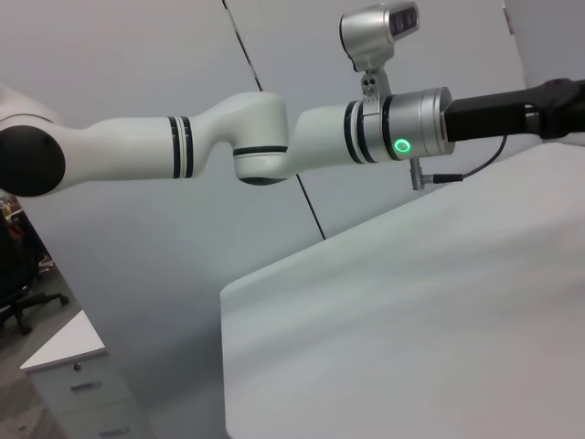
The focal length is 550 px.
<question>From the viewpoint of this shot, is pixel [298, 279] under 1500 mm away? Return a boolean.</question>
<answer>true</answer>
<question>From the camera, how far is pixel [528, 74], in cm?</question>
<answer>88.0</answer>
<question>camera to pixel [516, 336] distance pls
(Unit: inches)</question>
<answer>18.9</answer>
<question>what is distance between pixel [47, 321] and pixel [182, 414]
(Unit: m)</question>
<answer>3.324</answer>
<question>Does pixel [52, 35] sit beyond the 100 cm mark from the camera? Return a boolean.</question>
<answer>false</answer>
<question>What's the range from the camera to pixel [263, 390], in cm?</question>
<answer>56.2</answer>
